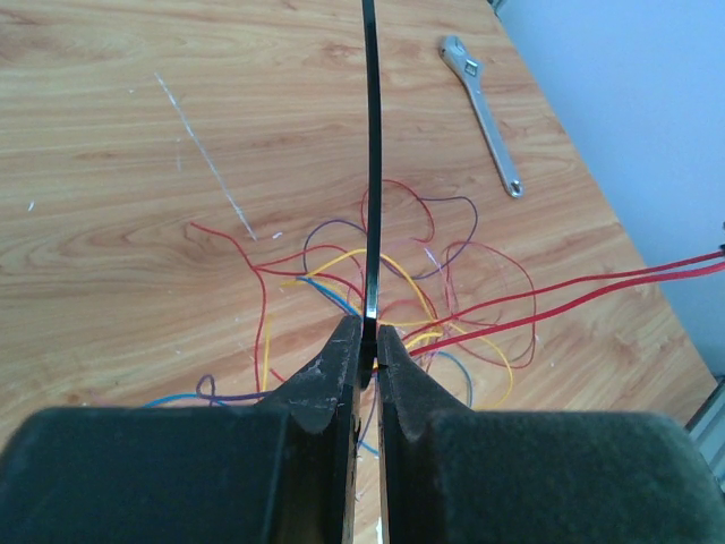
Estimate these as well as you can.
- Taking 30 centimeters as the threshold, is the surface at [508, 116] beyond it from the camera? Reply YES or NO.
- YES
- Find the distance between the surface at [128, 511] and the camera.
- 3.0 centimeters
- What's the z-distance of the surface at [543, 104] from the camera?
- 67.8 centimeters
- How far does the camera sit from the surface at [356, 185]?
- 42.7 centimeters
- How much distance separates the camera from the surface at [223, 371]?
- 30.3 centimeters
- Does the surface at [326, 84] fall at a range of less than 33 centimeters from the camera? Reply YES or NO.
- NO
